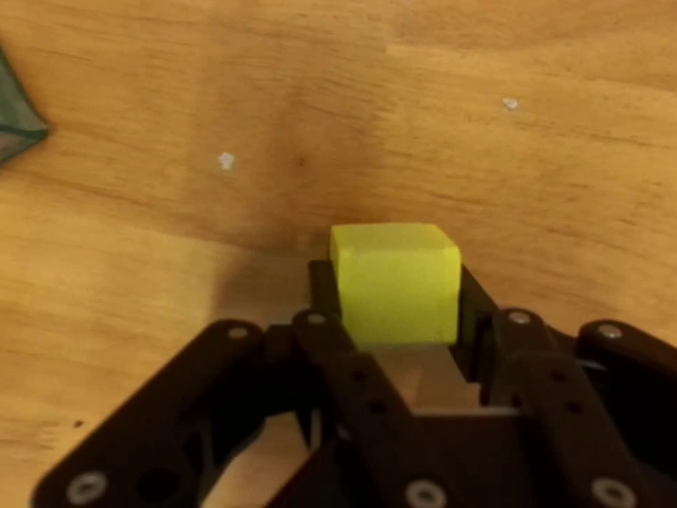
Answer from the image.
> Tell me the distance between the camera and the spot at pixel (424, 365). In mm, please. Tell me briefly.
It's 191 mm away.
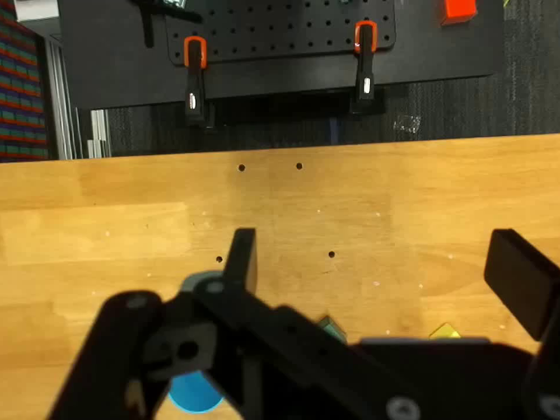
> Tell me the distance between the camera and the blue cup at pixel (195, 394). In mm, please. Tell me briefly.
It's 578 mm away.
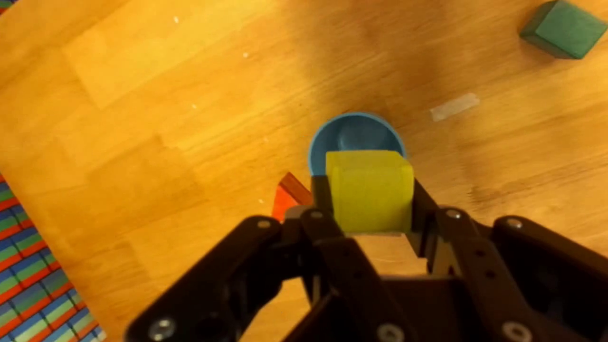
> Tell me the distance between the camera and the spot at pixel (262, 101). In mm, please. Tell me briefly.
It's 368 mm away.
